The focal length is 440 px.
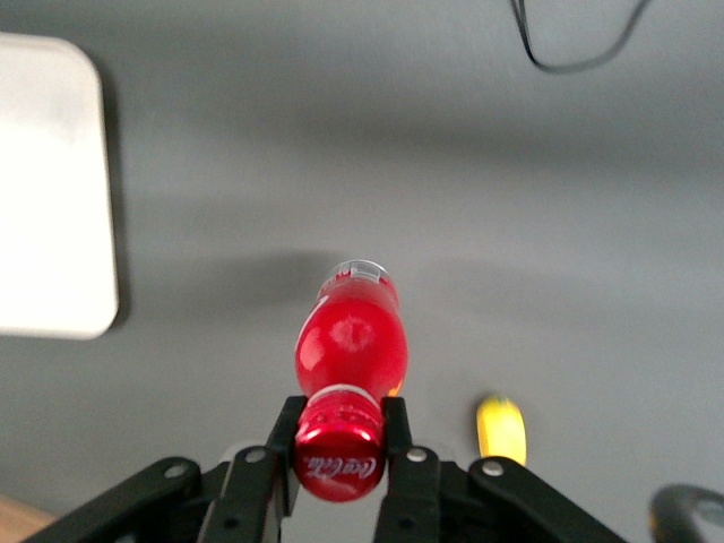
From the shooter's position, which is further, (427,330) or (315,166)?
(427,330)

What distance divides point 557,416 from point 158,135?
0.50m

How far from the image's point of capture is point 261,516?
88mm

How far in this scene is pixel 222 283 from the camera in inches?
16.86

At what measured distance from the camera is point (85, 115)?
382 millimetres

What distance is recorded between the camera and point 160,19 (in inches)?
14.37

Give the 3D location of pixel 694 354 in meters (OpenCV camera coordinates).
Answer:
(0.352, 0.089, 0.465)

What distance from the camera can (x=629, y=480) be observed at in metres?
0.51

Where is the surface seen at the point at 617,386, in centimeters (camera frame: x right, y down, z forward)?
(27.3, 12.5, 47.2)

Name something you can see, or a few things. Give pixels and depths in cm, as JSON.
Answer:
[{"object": "coke bottle", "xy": [352, 345], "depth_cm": 17.3}, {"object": "tray", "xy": [51, 192], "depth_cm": 39.9}]

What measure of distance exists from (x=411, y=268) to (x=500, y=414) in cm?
17.4

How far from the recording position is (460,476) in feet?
0.35

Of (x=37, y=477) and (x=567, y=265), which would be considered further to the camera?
(x=37, y=477)

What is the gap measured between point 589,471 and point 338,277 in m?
0.44

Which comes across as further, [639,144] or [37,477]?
[37,477]

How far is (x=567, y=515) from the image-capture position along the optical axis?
85mm

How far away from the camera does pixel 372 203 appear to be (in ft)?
1.35

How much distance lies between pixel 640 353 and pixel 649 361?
15mm
